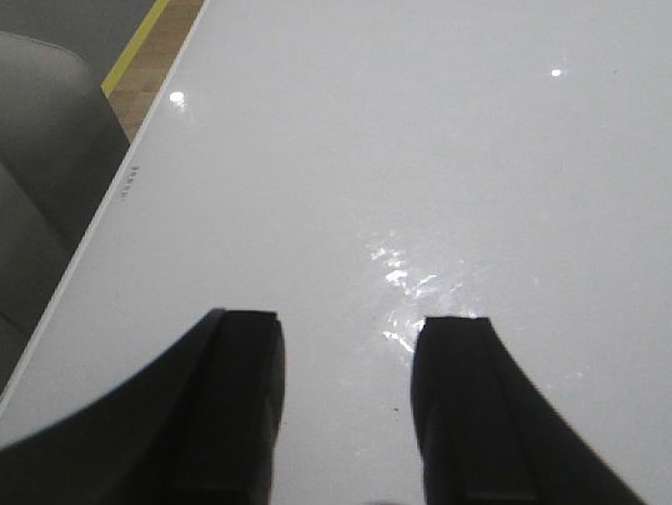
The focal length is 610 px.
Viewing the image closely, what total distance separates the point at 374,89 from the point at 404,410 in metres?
0.343

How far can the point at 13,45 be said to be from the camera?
69.1 cm

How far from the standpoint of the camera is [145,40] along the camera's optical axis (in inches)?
86.48

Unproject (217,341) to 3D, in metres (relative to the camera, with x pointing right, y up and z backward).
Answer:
(-0.020, -0.015, -0.107)

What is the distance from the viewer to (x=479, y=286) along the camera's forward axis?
0.458m

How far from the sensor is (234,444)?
0.084 m

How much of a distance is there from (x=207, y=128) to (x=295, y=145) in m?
0.101

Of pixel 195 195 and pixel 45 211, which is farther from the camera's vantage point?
pixel 45 211

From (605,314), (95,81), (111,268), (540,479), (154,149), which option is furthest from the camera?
(95,81)

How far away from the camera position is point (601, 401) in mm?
393

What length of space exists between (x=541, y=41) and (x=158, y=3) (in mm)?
2050

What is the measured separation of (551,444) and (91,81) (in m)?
0.784

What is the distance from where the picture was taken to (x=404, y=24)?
68.4cm

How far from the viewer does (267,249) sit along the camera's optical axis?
51.2 centimetres

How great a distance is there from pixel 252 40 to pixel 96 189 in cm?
28.7

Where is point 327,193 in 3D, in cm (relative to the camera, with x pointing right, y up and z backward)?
(-0.7, 5.3, -54.1)

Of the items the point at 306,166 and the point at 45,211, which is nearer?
the point at 306,166

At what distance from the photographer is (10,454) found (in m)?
0.072

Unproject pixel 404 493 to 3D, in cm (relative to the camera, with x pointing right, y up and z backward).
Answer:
(4.1, -14.4, -38.0)

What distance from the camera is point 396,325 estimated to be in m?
0.449

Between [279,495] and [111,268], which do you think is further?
[111,268]

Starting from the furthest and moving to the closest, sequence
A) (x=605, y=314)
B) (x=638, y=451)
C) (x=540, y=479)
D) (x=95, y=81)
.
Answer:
(x=95, y=81)
(x=605, y=314)
(x=638, y=451)
(x=540, y=479)

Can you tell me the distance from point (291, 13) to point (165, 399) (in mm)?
716
